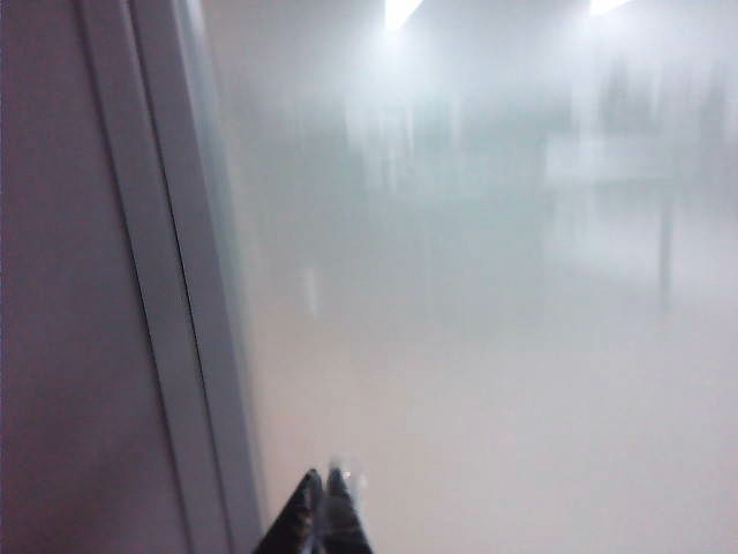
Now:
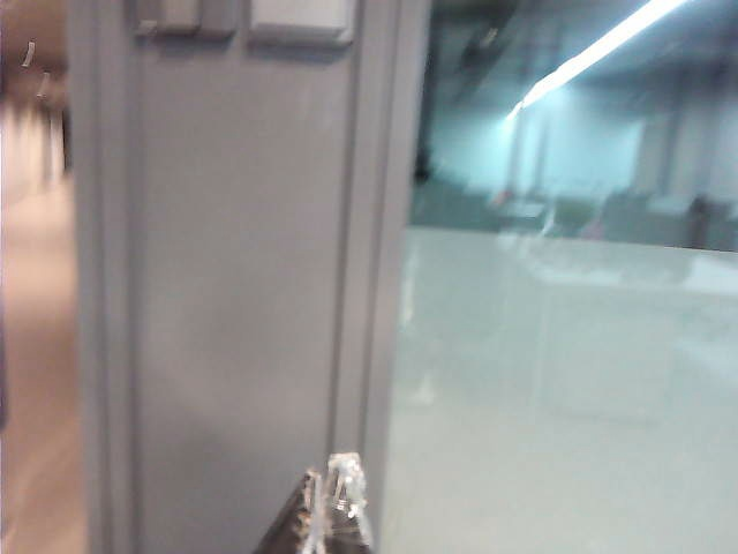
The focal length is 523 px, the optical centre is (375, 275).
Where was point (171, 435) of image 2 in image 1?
out of view
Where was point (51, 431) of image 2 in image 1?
out of view
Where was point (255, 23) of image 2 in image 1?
out of view
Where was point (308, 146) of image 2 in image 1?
out of view
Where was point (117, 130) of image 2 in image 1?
out of view
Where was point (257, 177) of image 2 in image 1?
out of view
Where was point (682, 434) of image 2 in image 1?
[586, 141]
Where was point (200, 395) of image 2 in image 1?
out of view
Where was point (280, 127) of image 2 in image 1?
out of view
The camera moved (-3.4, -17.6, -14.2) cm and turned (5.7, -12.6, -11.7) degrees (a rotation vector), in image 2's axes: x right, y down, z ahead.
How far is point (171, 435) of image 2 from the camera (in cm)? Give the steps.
Same point in image 1: out of view, so can't triangulate
Depth ≈ 52.4 cm
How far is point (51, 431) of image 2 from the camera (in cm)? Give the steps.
Same point in image 1: out of view, so can't triangulate
Depth ≈ 225.5 cm
